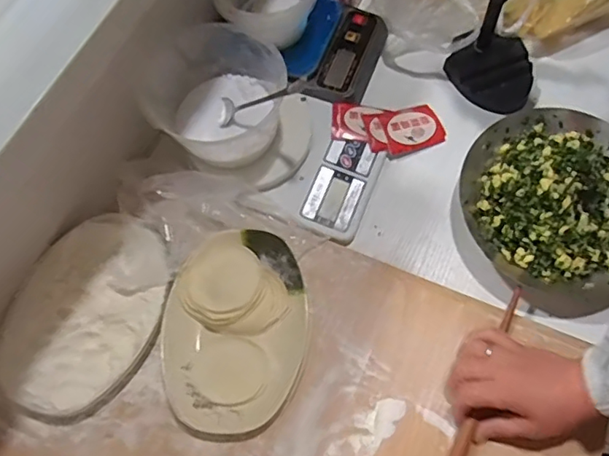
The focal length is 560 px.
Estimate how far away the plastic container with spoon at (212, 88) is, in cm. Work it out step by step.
Opposite edges: (138, 84), (287, 84)
Physical size across the view: about 15.9 cm
Size in pixels = 287 - 138 = 149 px
Depth = focal length * physical size / size in pixels = 560 * 15.9 / 149 = 59.8 cm
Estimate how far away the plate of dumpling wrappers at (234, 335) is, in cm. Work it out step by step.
Opposite edges: (234, 231), (234, 441)
Physical size across the view: about 20.5 cm
Size in pixels = 441 - 231 = 210 px
Depth = focal length * physical size / size in pixels = 560 * 20.5 / 210 = 54.7 cm
